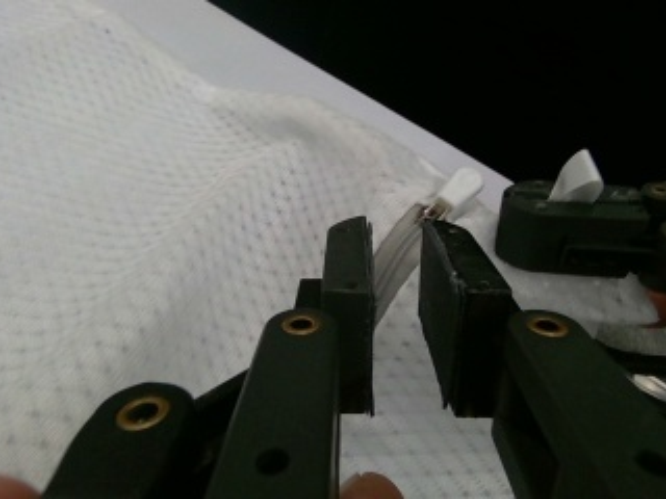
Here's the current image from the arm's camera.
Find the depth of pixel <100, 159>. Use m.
0.188 m.
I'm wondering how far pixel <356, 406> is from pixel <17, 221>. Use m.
0.144 m.
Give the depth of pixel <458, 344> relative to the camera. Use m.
0.079 m.
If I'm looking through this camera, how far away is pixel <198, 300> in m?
0.160 m.
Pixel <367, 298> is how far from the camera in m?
0.079 m.
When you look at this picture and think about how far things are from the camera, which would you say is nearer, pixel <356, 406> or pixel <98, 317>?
Pixel <356, 406>.
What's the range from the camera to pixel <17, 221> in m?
0.160 m.
